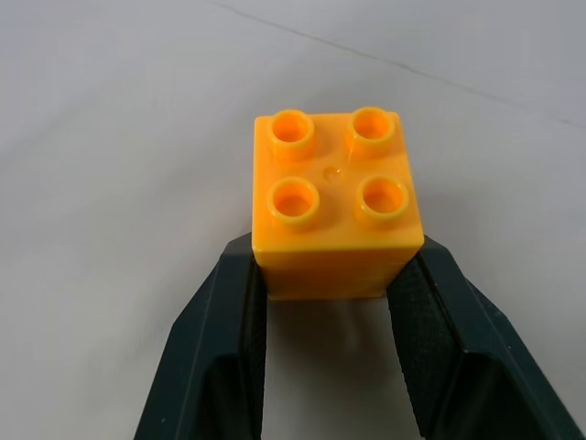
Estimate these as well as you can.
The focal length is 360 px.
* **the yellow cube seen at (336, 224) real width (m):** 0.033
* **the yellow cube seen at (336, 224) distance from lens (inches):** 2.8
